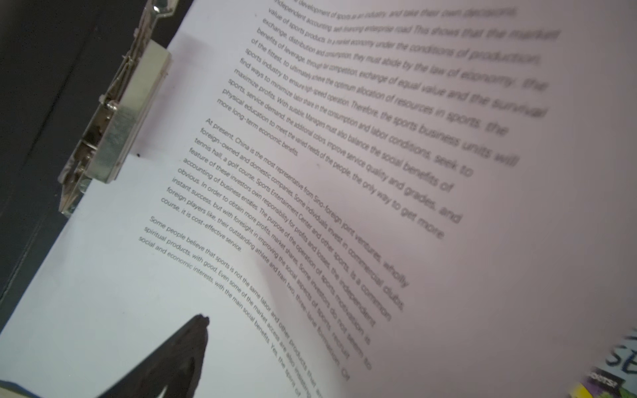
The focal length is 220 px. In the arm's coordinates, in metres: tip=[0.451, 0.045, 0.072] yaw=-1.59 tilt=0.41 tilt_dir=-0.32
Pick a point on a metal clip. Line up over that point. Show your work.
Metal clip: at (96, 161)
Spot straight below the gripper: (304, 276)
Offset right in the picture ≈ -0.103 m
Offset up in the picture ≈ 0.066 m
Picture right, in the arm's axes = (cos(yaw), sin(yaw)) = (cos(-1.59), sin(-1.59)) = (-0.019, -1.000)
Picture up, in the arm's axes = (-sin(yaw), cos(yaw)) = (1.000, -0.019)
Move = offset right × picture right + offset up × picture up = -0.103 × (-0.019, -1.000) + 0.066 × (1.000, -0.019) = (0.068, 0.102) m
Goal = tip + move = (0.451, 0.045) + (0.068, 0.102) = (0.519, 0.147) m
Distance to move = √(0.068² + 0.102²) = 0.123 m
Already lined up (within 0.02 m)? 0.123 ≥ 0.02, so no
